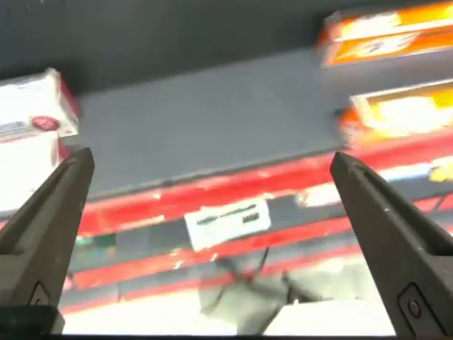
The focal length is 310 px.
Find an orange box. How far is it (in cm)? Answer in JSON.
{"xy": [429, 108], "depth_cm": 28.9}
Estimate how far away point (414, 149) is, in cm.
32.7
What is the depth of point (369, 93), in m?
0.347
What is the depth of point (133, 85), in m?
0.375
